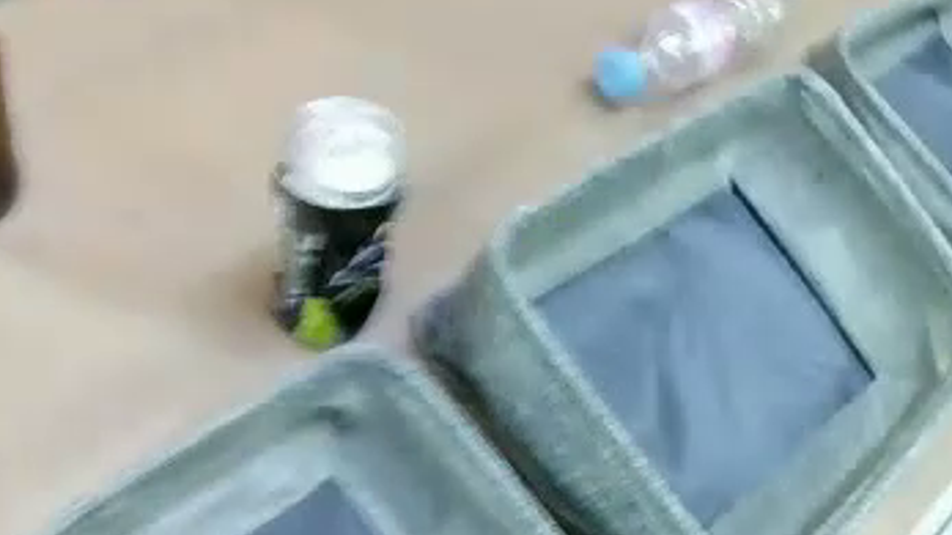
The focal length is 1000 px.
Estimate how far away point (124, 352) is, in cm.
45.5
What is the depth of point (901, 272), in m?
0.62
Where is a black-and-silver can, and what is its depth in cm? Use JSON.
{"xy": [336, 182], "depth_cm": 39.5}
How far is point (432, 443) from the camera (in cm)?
43.4
